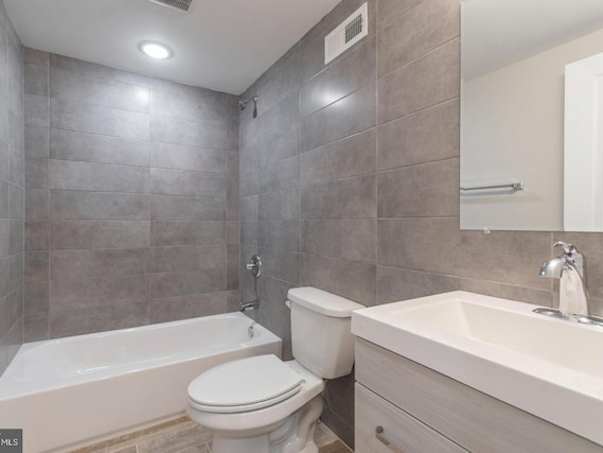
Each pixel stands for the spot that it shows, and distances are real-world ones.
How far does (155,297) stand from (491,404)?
8.07 ft

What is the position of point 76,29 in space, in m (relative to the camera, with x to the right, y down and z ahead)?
(-1.44, -1.26, 1.80)

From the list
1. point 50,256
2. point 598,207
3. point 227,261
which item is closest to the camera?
point 598,207

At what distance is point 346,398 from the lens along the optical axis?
1.64 metres

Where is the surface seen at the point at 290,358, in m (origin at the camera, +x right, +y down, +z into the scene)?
(-0.08, 0.95, 2.11)

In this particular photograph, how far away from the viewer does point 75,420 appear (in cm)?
154

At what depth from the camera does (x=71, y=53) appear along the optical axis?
6.75 ft

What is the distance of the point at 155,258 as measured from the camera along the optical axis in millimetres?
2421

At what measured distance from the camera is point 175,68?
2.28m

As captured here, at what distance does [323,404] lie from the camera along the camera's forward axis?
1.80 metres

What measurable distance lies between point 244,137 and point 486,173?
2139 millimetres

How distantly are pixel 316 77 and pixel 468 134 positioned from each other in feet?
3.52

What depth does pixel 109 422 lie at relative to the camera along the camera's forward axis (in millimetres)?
1618

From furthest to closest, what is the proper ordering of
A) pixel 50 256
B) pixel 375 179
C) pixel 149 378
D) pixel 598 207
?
1. pixel 50 256
2. pixel 149 378
3. pixel 375 179
4. pixel 598 207

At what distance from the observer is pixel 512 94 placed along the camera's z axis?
3.34 ft

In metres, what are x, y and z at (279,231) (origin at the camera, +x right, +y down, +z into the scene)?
(-0.17, 0.04, 2.18)

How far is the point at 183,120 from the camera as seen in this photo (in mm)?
2532

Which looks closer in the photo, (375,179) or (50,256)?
(375,179)

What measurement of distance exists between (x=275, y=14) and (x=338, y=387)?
2202 millimetres

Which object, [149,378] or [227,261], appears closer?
[149,378]

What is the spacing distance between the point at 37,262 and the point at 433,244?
257cm

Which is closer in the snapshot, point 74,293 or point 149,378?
point 149,378

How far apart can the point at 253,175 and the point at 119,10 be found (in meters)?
1.36
